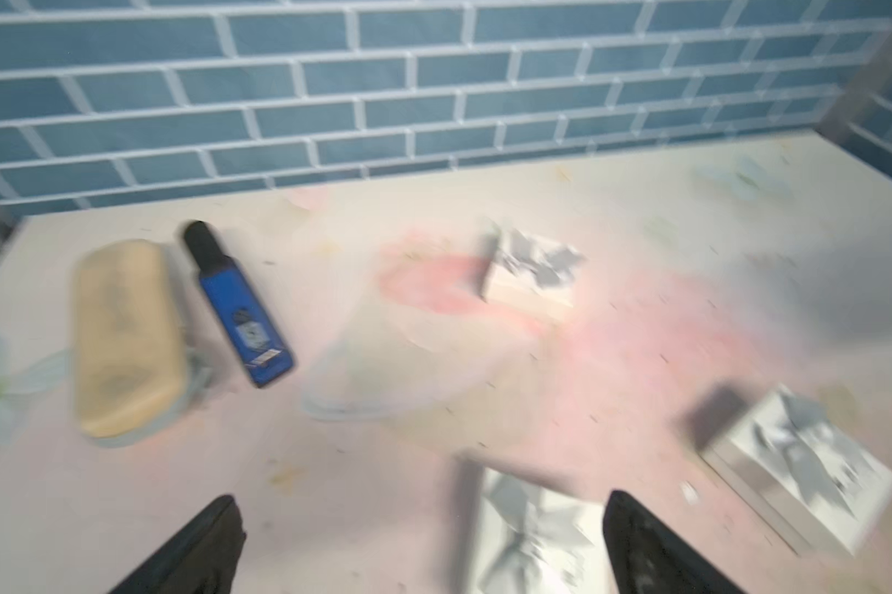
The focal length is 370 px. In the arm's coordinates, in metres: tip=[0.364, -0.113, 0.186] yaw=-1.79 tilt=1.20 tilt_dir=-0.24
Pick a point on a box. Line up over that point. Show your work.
Box: pixel (803, 474)
Where the gripper would land: (406, 580)
Offset right in the picture ≈ 0.245 m
Offset up in the picture ≈ 0.047 m
Picture right, in the arm's axes = (cos(yaw), sin(yaw)) = (cos(-1.79), sin(-1.79)) = (-0.217, -0.976)
Picture up, in the arm's axes = (-sin(yaw), cos(yaw)) = (0.976, -0.217)
Move = offset right × picture right + offset up × picture up = 0.245 × (-0.217, -0.976) + 0.047 × (0.976, -0.217) = (-0.007, -0.249) m
Goal = tip + move = (0.364, -0.113) + (-0.007, -0.249) = (0.357, -0.362) m
Length of the move = √((-0.007)² + (-0.249)²) = 0.249 m
Lined up before the move (within 0.02 m)? 0.249 ≥ 0.02, so no
